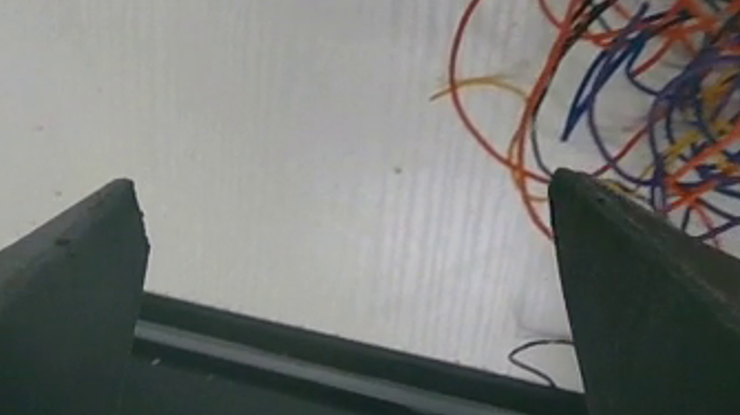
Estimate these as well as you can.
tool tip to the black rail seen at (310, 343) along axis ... 5.9 cm
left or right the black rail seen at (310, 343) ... Left
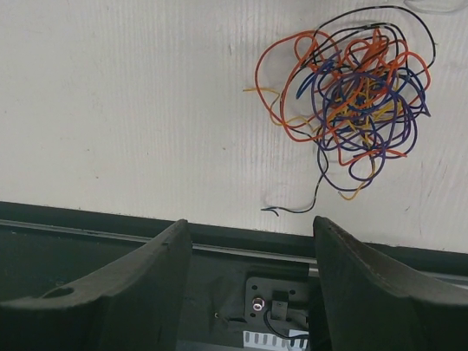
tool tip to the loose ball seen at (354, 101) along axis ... 11.6 cm
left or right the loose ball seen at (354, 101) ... Right
